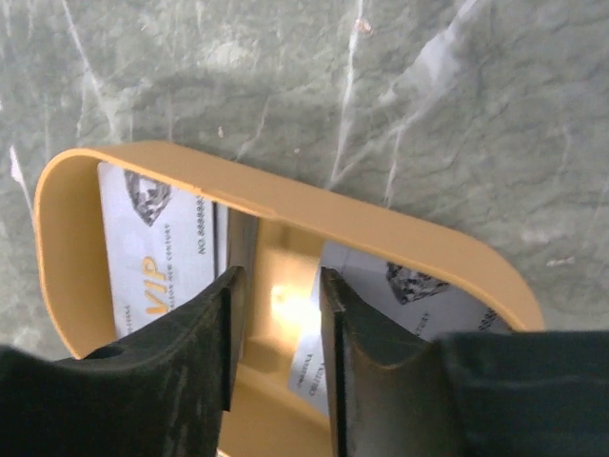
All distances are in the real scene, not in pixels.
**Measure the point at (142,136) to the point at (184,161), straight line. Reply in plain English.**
It's about 4.9 centimeters.

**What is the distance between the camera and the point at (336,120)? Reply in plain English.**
It's roughly 14.3 centimeters from the lens.

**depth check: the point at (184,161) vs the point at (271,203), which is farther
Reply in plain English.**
The point at (184,161) is further.

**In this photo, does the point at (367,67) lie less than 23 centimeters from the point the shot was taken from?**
yes

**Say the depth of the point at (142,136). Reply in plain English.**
18.4 centimeters from the camera.

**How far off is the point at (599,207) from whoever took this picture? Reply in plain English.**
It's 11.7 centimeters away.

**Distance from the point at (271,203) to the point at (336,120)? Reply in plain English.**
Best guess: 4.2 centimeters.

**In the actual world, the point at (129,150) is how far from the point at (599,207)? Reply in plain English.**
Around 15.4 centimeters.

